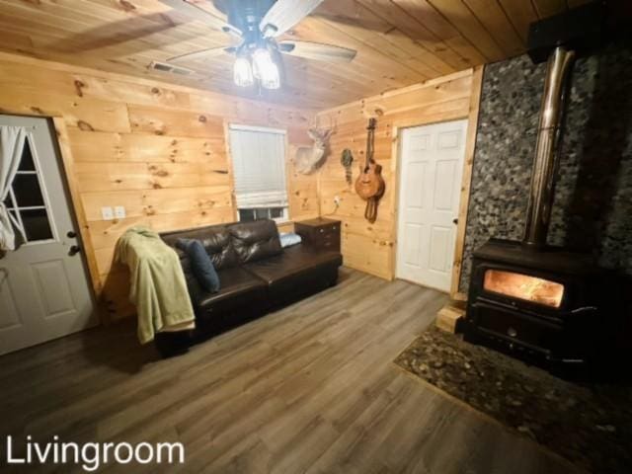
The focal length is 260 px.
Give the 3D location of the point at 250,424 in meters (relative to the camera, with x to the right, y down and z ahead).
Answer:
(-0.41, 1.15, 1.59)

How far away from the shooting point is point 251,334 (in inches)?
97.3

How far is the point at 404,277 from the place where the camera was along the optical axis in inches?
143

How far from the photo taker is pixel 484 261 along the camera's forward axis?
2078mm

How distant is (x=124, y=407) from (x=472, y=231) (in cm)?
333

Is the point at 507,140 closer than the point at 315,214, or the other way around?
the point at 507,140

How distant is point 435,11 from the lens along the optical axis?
5.27 ft

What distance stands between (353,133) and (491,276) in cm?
257

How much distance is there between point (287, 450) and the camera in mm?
1428

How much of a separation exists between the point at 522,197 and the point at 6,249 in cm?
453

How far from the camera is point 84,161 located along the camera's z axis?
241 cm

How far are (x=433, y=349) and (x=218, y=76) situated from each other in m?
3.26

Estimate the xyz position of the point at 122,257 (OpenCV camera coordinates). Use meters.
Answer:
(-1.84, 0.19, 2.45)

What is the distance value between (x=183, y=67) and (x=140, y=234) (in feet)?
5.32

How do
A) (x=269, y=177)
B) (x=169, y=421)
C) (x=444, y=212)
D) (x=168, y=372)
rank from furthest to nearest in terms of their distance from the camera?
1. (x=269, y=177)
2. (x=444, y=212)
3. (x=168, y=372)
4. (x=169, y=421)

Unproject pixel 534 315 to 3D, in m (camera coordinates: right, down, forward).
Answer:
(1.63, 0.58, 1.91)

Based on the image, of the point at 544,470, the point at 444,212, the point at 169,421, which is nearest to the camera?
the point at 544,470

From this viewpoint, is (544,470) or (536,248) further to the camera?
(536,248)

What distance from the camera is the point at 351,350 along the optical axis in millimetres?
2234

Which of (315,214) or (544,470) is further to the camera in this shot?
(315,214)

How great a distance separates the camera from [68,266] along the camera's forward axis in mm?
2465

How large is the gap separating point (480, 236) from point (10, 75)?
14.3 feet

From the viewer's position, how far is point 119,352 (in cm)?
226
